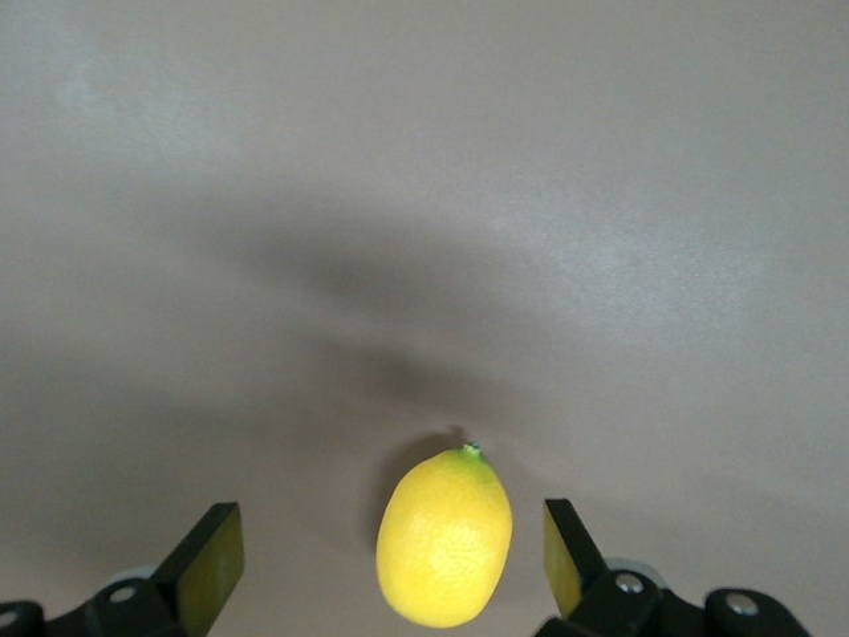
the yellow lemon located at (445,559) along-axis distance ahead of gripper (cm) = 4.0
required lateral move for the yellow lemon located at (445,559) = right
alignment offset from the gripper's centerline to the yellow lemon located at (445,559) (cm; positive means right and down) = [1.8, 4.3]
